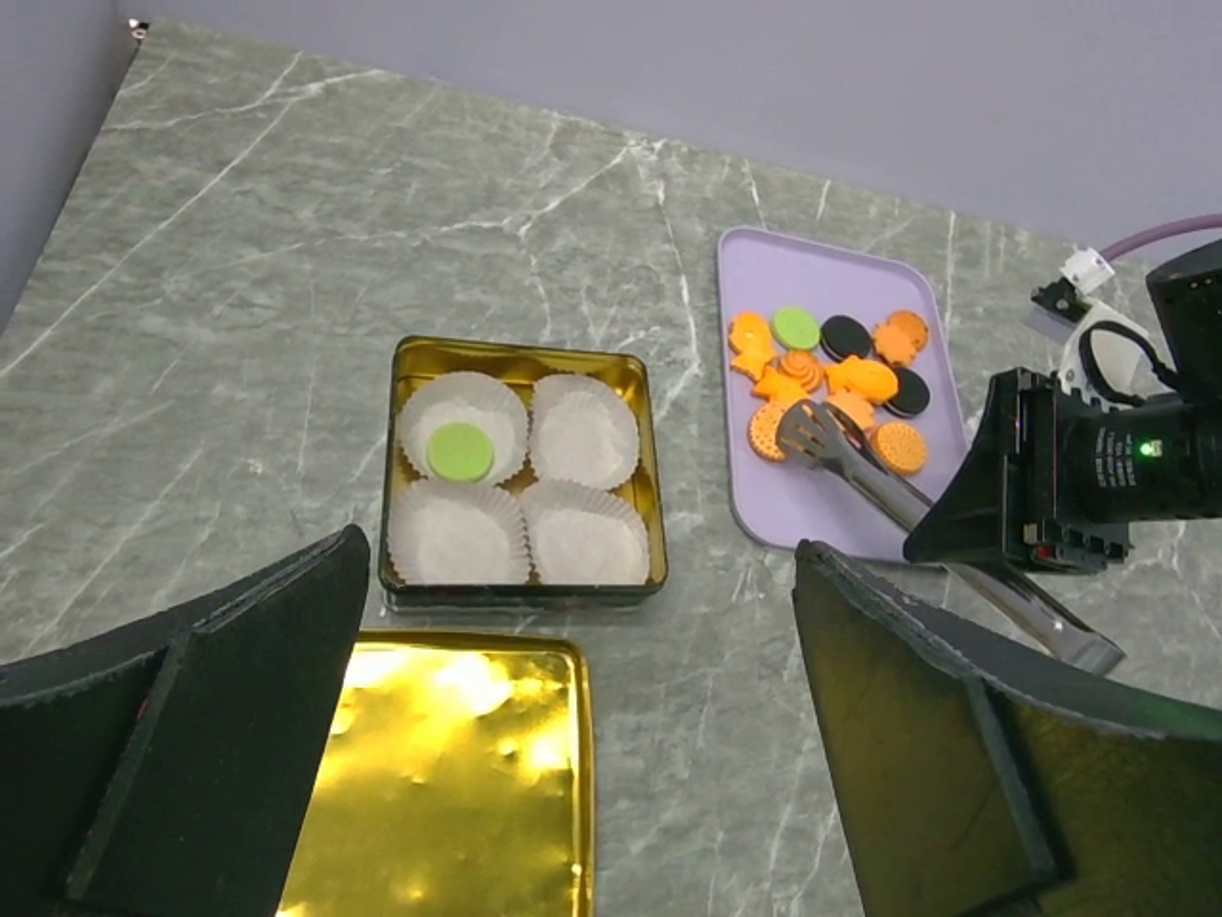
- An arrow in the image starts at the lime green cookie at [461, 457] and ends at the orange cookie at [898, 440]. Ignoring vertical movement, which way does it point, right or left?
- Right.
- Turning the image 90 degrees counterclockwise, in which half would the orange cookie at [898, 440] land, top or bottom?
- Top.
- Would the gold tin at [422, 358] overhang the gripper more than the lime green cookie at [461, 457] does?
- Yes.
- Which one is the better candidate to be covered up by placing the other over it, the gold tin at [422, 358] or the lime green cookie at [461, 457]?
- The lime green cookie.
